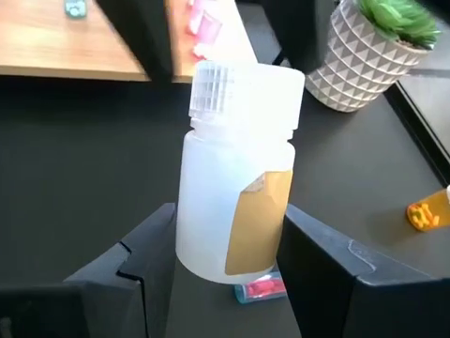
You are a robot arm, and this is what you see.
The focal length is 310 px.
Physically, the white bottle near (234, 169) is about 6.0 centimetres in length.
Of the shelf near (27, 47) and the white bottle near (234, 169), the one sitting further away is the shelf.
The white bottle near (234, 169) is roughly 3.2 centimetres across.
